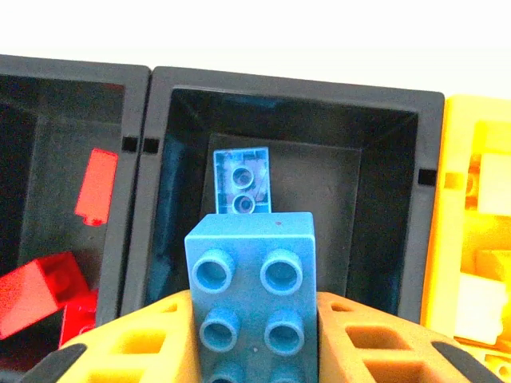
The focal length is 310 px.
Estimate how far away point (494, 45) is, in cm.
19.8
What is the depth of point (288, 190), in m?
0.20
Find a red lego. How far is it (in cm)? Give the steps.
Position in the image: (40, 287)
Edges: (20, 266), (46, 316)
Size in pixels = sqrt((46 - 20)**2 + (316 - 266)**2) = 56 px
Actual size ~ 3.2 cm
Depth = focal length * actual size / size in pixels = 310 * 3.2 / 56 = 17.7 cm
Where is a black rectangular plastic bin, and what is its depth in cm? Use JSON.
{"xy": [354, 148], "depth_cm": 19.8}
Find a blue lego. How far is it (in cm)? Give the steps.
Position in the image: (251, 262)
Edges: (193, 300), (316, 297)
Size in pixels = sqrt((316 - 193)**2 + (300 - 297)**2) = 123 px
Actual size ~ 3.0 cm
Depth = focal length * actual size / size in pixels = 310 * 3.0 / 123 = 7.6 cm
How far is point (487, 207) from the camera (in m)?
0.16
